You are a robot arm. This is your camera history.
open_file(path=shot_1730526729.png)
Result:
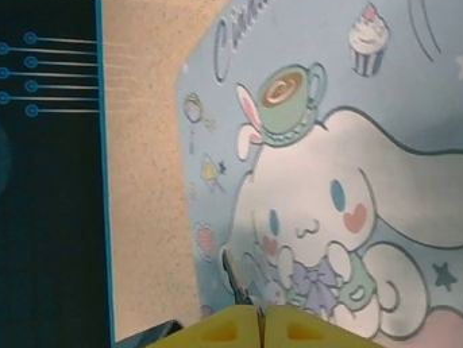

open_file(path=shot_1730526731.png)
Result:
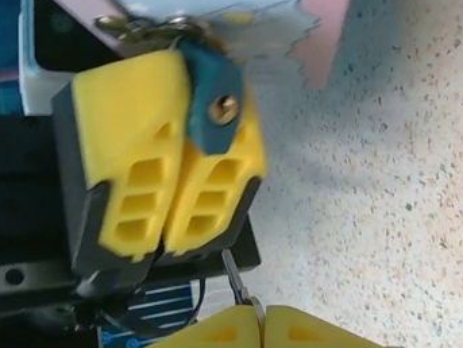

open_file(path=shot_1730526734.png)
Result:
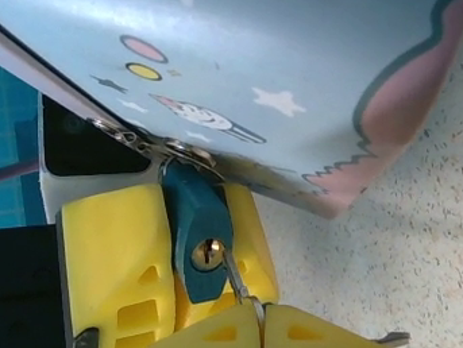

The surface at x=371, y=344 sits 0.076 m from the camera.
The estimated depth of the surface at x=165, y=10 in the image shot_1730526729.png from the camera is 0.493 m.
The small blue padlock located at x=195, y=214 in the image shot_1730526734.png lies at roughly 0.115 m from the camera.
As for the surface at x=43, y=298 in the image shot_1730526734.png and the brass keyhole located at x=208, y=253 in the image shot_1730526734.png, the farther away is the surface at x=43, y=298 in the image shot_1730526734.png.
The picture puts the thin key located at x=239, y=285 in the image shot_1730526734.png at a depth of 0.132 m.
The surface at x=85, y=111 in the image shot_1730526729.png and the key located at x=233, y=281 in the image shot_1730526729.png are 0.677 m apart.
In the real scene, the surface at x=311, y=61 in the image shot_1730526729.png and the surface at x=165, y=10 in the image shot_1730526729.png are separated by 0.383 m, point to point.
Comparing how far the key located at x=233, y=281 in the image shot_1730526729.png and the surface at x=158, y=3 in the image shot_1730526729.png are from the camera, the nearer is the key located at x=233, y=281 in the image shot_1730526729.png.
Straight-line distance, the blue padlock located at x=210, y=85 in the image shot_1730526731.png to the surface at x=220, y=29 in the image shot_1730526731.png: 0.020 m.
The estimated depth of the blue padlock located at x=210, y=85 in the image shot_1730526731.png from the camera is 0.130 m.
